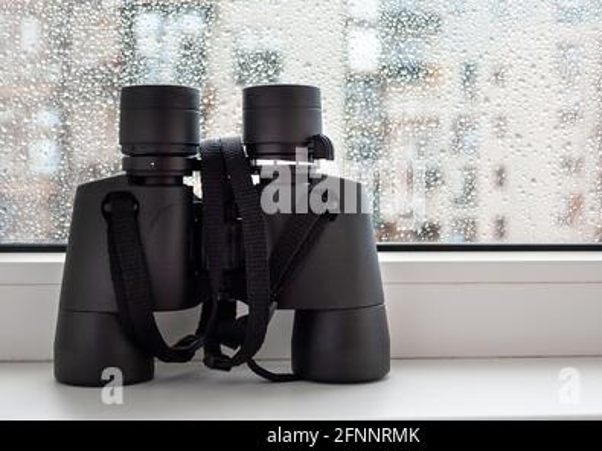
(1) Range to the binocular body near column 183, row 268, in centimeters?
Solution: That's 73.4 centimeters.
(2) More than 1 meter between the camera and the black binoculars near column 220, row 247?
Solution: Nope
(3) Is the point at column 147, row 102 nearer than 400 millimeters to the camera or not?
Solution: Nope
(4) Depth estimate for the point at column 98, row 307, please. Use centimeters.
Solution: Somewhere near 72.0 centimeters.
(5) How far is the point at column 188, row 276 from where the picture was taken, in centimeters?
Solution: 73.6 centimeters or so.
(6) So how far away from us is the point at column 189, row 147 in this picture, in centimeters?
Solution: Somewhere near 73.8 centimeters.
